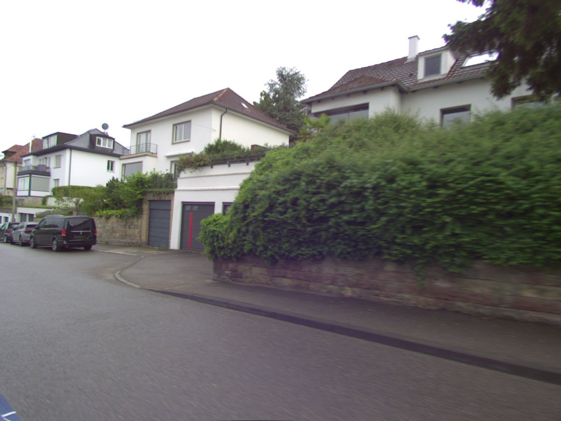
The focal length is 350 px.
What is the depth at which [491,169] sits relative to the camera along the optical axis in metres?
4.85

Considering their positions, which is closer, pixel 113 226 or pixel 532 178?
pixel 532 178

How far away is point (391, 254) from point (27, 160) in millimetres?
62200

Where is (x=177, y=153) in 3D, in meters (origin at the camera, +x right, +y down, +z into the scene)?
(-8.69, -4.70, 28.93)

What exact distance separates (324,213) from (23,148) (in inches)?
3101

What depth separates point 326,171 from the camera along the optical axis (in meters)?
6.16

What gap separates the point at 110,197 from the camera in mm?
26711

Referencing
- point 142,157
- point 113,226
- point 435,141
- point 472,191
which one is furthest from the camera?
point 142,157

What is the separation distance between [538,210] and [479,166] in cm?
86

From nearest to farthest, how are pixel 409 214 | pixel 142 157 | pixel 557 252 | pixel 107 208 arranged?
pixel 557 252, pixel 409 214, pixel 107 208, pixel 142 157

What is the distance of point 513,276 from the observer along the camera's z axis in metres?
4.78

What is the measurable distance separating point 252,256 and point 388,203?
10.7 ft

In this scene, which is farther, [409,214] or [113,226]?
[113,226]

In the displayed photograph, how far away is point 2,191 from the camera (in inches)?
2400

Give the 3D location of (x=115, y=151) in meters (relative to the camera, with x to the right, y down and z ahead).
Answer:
(-24.34, -8.51, 50.10)

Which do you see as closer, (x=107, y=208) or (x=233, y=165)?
(x=233, y=165)

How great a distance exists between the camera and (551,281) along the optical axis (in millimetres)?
4564

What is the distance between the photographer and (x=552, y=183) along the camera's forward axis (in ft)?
14.7

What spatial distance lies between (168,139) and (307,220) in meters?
26.1

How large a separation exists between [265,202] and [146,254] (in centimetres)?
1236

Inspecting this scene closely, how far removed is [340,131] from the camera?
31.0ft

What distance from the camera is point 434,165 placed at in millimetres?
5217

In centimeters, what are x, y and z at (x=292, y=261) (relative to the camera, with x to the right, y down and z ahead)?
(23, 98, 694)
